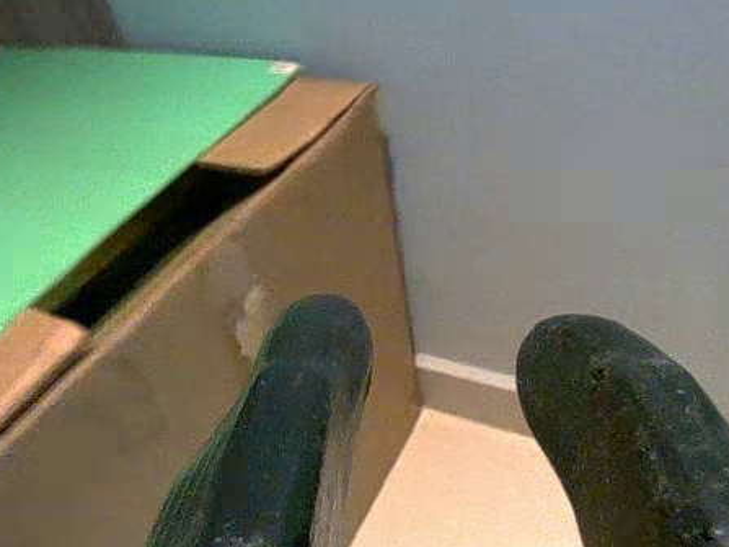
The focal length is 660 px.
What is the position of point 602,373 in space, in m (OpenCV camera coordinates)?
(0.028, 0.012, 0.075)

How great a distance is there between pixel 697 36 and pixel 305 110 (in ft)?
1.066

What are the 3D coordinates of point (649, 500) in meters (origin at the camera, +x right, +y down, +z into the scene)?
(0.028, 0.022, 0.061)

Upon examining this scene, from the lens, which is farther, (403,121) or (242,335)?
(403,121)

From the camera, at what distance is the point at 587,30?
0.516m

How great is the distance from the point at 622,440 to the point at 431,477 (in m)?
0.860

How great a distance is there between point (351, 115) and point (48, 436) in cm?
35.0

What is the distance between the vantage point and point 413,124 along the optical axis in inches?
25.95

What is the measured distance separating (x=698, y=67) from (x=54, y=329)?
493mm

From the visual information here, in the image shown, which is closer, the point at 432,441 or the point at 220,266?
the point at 220,266

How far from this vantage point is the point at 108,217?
0.495 meters

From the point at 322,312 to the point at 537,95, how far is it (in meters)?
0.531

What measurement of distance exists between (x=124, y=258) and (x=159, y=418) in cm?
12.3

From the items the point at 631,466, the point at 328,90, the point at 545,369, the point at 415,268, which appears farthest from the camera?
the point at 415,268

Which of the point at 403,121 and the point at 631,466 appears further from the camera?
the point at 403,121

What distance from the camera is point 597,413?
2.91 inches

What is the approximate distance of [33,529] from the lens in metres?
0.379

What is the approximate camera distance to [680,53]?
49.2 cm

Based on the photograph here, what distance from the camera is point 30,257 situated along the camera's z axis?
1.556 feet

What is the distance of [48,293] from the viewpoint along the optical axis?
44.2 cm

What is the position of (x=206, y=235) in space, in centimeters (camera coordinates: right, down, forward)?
(-11.3, -2.7, 47.9)

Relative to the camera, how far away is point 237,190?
532mm

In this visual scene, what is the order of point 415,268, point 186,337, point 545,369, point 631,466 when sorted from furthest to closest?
point 415,268, point 186,337, point 545,369, point 631,466
